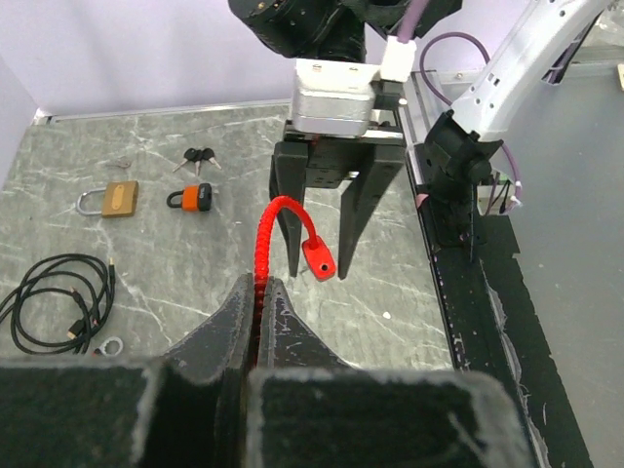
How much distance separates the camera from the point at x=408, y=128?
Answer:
30.0 inches, roughly.
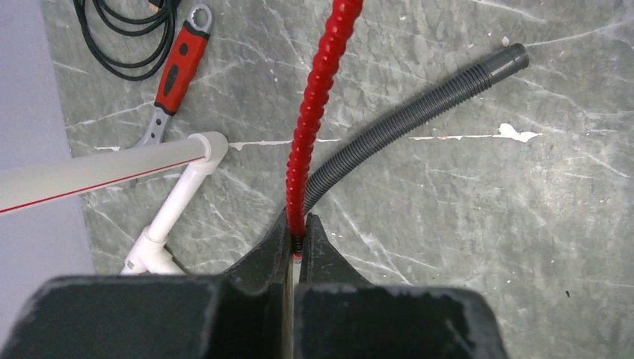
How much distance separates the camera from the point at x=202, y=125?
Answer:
15.8 inches, roughly.
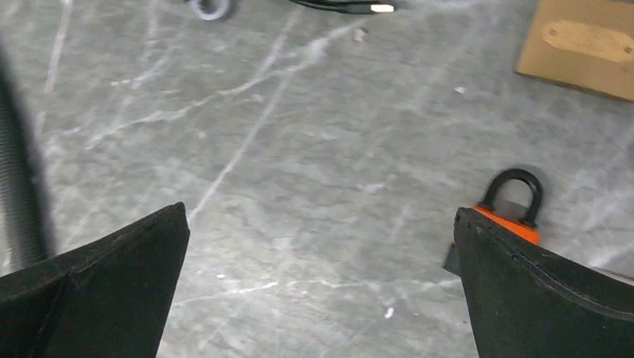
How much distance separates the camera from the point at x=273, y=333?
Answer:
13.3 inches, roughly.
